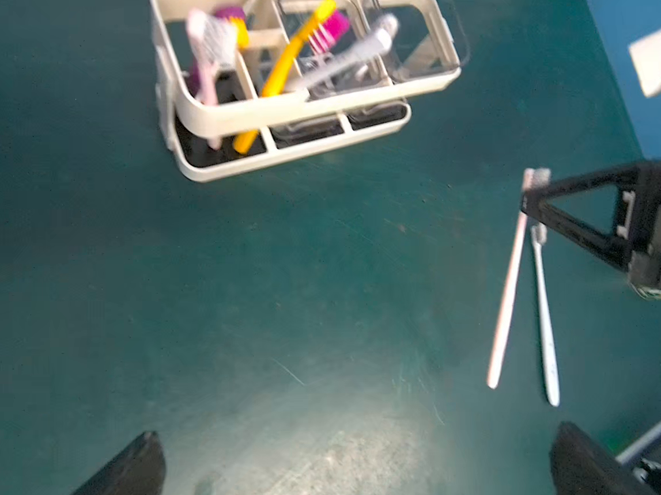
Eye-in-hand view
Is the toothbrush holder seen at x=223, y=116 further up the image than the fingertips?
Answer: Yes.
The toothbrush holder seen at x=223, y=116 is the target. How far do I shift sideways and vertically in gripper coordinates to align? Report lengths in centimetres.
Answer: You'd move 8 centimetres left and 4 centimetres up.
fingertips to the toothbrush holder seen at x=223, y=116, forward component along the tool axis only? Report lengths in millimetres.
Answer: Still 158 millimetres.
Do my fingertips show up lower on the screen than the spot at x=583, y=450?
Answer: No.
